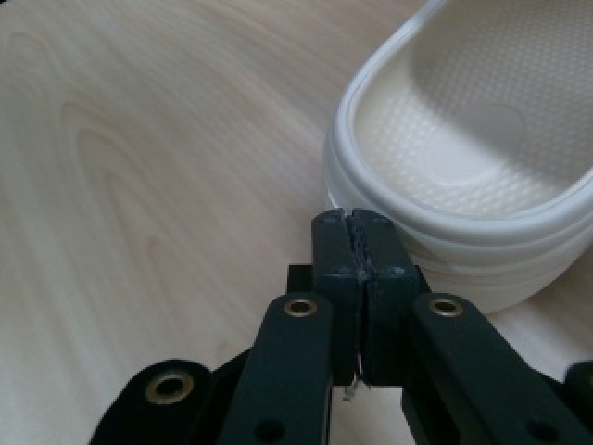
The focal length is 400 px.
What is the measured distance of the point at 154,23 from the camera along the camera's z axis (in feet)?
0.863

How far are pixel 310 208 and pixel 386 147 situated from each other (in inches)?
1.64

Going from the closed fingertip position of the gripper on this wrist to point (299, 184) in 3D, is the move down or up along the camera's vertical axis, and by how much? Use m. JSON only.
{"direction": "up", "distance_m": 0.023}

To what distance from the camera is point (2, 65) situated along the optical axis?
0.879ft

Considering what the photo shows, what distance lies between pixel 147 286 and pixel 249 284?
0.044 m

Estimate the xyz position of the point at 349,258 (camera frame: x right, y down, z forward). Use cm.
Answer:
(1.1, 0.8, 8.5)

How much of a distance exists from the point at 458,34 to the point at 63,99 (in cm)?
21.7

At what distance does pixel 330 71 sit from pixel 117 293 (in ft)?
0.492

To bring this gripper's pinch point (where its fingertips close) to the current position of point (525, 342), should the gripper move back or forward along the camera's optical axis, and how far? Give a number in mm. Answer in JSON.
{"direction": "forward", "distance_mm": 21}

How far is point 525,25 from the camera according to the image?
0.171 metres

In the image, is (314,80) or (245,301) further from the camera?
(314,80)

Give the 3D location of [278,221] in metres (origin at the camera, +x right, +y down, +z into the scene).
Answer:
(-0.007, 0.000, 0.174)

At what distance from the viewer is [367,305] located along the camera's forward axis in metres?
0.079

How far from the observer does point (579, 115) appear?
0.487 ft

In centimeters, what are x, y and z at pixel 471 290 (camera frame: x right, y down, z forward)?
(5.0, 1.9, 11.3)

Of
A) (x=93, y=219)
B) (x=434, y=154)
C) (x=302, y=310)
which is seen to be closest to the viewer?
(x=302, y=310)

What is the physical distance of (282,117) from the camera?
20.3 cm

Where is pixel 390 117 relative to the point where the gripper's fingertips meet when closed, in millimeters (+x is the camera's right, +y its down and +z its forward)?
(24, -49, 49)

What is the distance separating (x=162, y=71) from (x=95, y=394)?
174 millimetres

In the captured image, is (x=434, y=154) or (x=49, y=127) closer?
(x=434, y=154)

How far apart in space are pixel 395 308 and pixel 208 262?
4.24 inches

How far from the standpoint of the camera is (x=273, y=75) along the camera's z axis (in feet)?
0.722

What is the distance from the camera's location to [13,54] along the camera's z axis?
0.893ft

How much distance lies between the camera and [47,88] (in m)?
0.248

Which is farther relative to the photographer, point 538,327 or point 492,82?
point 492,82

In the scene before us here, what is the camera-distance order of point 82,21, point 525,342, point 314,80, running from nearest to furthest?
1. point 525,342
2. point 314,80
3. point 82,21

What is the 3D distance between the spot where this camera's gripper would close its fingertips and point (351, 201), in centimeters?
1.9
